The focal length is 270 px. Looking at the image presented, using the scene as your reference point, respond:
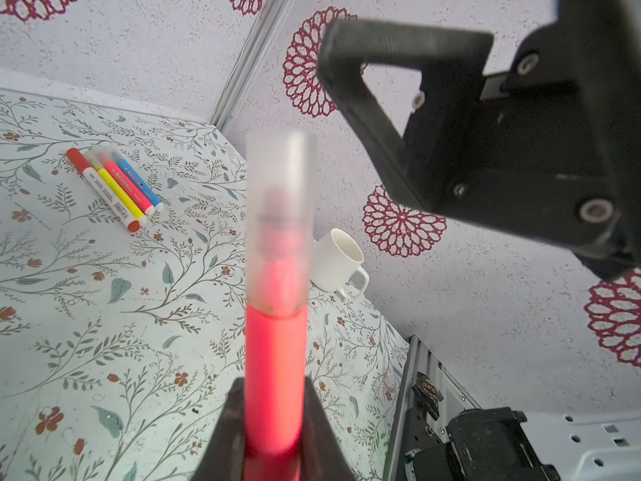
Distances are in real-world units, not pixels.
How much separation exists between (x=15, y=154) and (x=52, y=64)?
214 millimetres

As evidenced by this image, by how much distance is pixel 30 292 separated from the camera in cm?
20.7

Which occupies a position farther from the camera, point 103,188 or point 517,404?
point 517,404

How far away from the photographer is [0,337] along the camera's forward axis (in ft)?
0.578

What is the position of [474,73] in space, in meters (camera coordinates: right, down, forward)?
(0.061, -0.063, 0.121)

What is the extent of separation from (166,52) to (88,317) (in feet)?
1.737

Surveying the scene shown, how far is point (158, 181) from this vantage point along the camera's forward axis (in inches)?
16.36

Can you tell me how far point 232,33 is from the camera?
0.600 metres

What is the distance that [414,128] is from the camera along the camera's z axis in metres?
0.127

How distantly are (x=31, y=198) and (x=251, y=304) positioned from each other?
1.226 feet

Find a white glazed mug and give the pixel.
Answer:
(337,260)

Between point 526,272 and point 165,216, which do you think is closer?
point 165,216

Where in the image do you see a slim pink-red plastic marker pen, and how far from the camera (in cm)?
(274, 357), 6.0 cm

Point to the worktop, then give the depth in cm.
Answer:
(17, 312), 19.2 cm

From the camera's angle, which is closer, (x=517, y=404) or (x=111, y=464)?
(x=111, y=464)

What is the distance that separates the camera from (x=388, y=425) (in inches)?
16.91

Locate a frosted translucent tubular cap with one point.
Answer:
(280, 208)

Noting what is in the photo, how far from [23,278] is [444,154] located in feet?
1.138

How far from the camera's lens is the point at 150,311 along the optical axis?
277mm

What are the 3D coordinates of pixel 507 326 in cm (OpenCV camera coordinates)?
(36.0, 16.0, 60.8)

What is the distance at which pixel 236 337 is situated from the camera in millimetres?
335
